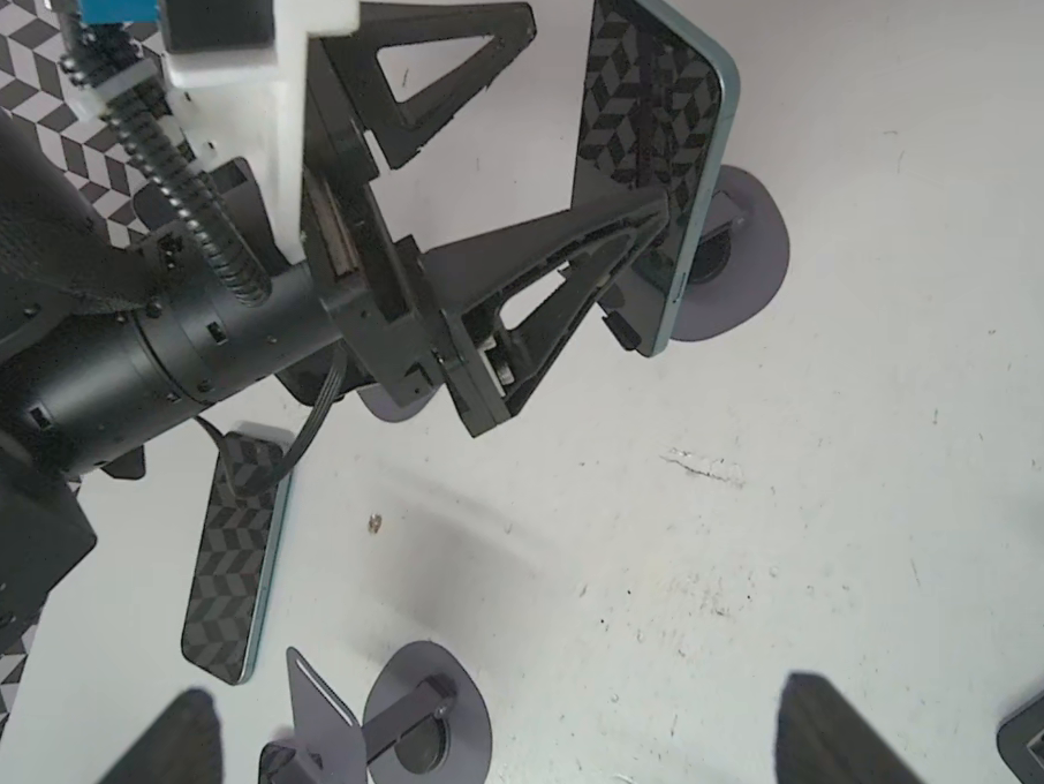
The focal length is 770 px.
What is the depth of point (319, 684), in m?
0.34
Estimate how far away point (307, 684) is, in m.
0.34
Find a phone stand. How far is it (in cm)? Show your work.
Pixel: (418, 745)
Opposite edges: (292, 759), (491, 748)
Span in the image = sqrt((491 - 292)^2 + (759 - 748)^2) = 199 px
Physical span: about 10.0 cm
Depth = focal length * physical span / span in the image = 770 * 10.0 / 199 = 38.7 cm
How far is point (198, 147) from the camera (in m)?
0.21
